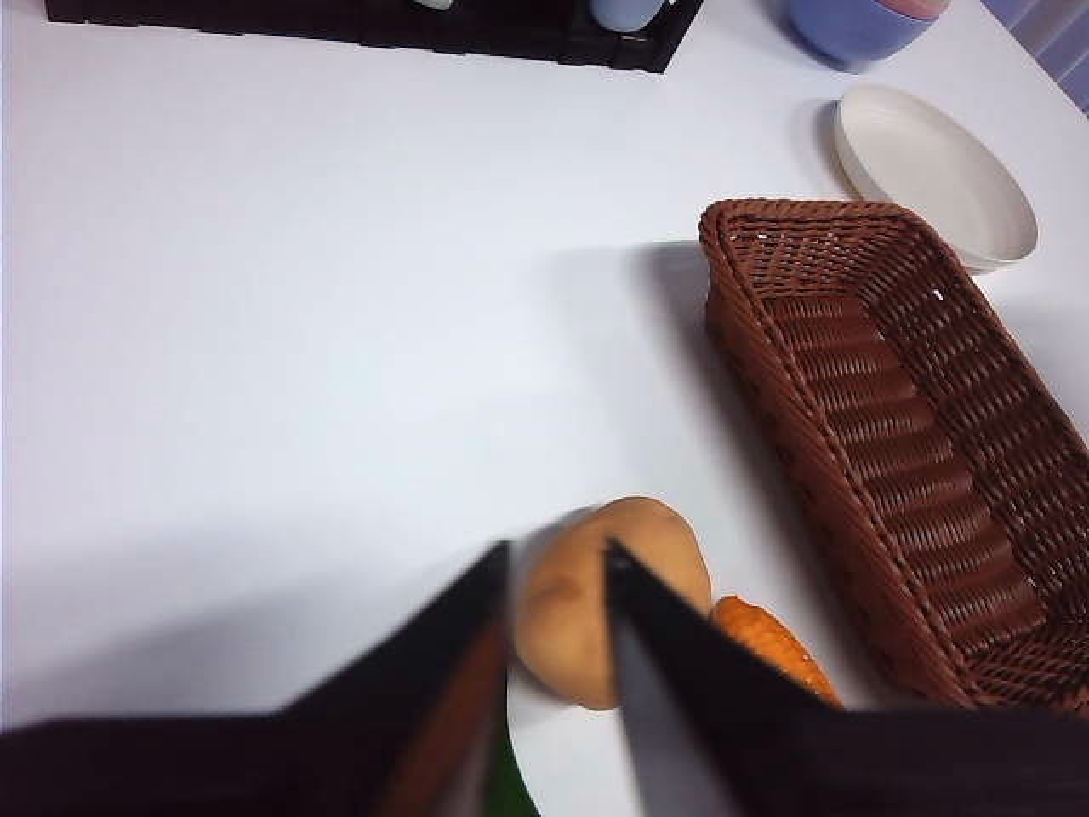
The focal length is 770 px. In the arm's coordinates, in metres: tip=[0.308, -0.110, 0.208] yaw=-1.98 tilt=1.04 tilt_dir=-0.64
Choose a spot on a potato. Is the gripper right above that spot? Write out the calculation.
Potato: at (586, 588)
Going straight down, the gripper lands at: (370, 782)
Error right in the image ~ 0.060 m
Error up in the image ~ 0.058 m
Image right, in the arm's axes = (cos(yaw), sin(yaw)) = (cos(-1.98), sin(-1.98)) = (-0.398, -0.917)
Image up, in the arm's axes = (-sin(yaw), cos(yaw)) = (0.917, -0.398)
Move = error right * image right + error up * image up = 0.060 * (-0.398, -0.917) + 0.058 * (0.917, -0.398) = (0.029, -0.078) m
Goal = tip + move = (0.308, -0.110) + (0.029, -0.078) = (0.337, -0.188) m
Length of the move = sqrt(0.029**2 + (-0.078)**2) = 0.083 m
Lined up (within 0.02 m)? 0.083 >= 0.02, so no
